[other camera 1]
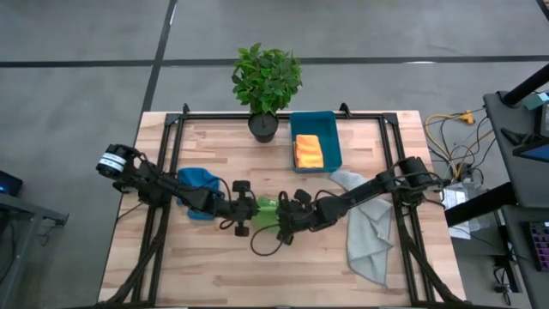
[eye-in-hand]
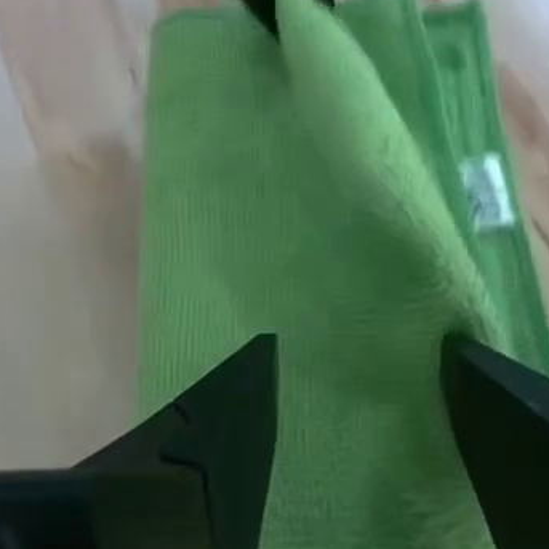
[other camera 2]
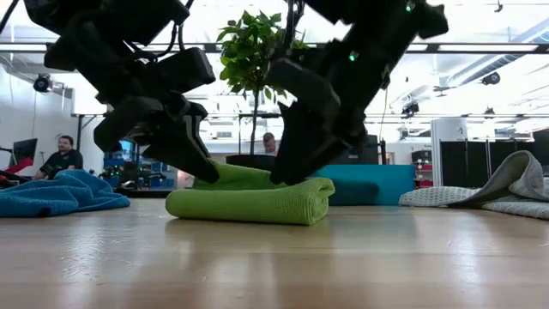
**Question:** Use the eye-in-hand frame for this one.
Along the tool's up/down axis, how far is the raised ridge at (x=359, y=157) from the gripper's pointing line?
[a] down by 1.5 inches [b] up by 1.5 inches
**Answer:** [b]

